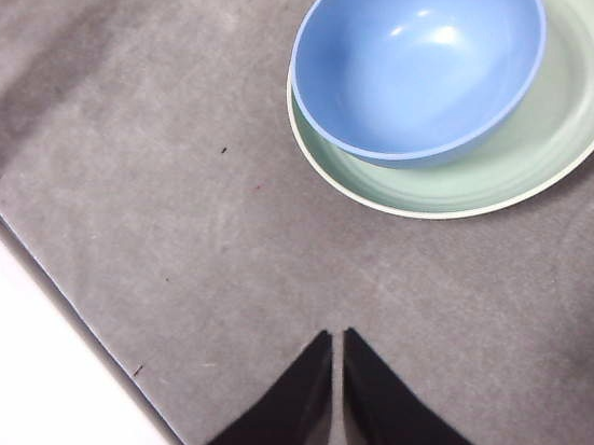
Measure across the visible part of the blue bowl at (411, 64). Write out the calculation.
True span: about 13.1 cm
Opposite edges: (291, 69), (537, 69)
Span in the image = 537 - 291 = 246 px
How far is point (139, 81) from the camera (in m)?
0.392
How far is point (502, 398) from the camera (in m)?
0.247
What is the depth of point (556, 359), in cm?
24.5
